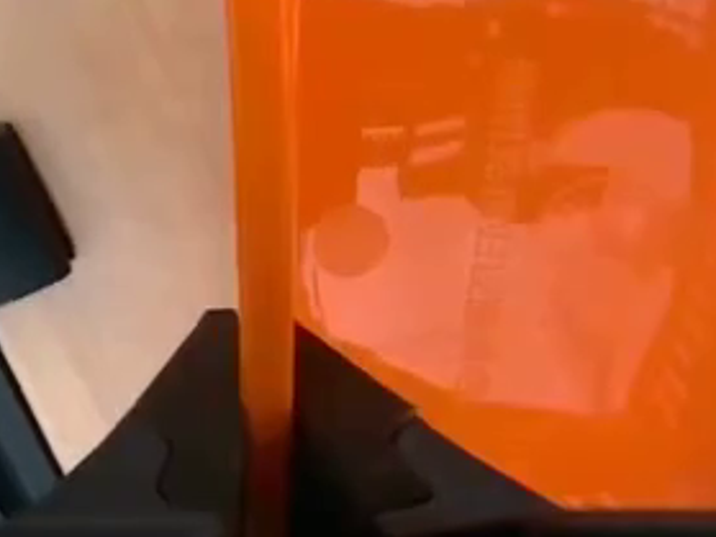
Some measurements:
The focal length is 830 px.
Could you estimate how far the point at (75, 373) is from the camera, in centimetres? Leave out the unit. 13.3
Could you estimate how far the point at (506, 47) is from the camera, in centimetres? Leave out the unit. 12.9
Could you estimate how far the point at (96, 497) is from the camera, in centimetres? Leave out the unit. 5.9
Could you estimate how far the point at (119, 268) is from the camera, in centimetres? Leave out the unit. 12.6
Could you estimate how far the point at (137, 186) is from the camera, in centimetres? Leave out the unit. 12.1
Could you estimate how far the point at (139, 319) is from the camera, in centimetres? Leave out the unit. 13.0
